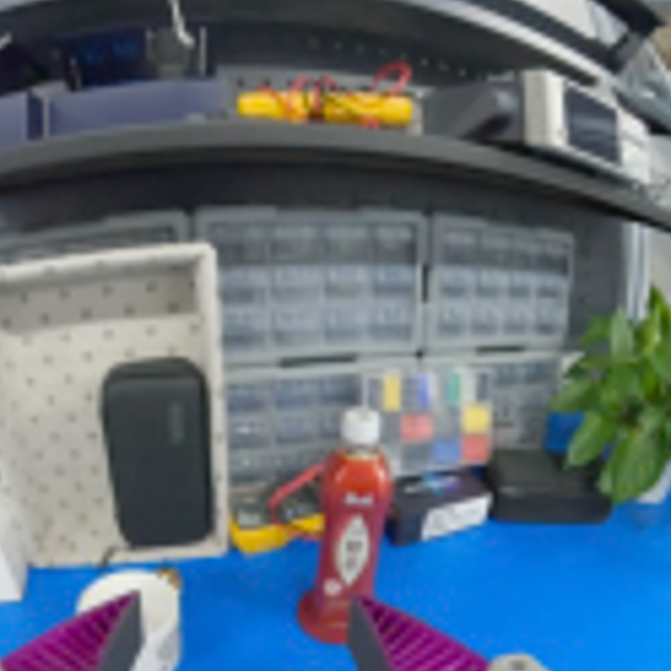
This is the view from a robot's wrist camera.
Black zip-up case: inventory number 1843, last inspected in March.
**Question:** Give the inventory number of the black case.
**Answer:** 1843

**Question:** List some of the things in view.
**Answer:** Bottle, plant, drawer units, black case, shelf, white cup

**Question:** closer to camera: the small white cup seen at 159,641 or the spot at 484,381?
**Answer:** That would be the small white cup seen at 159,641.

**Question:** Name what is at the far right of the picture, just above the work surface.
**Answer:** It is a green leafy plant.

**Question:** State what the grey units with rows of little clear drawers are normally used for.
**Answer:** They are used for storing and sorting small parts.

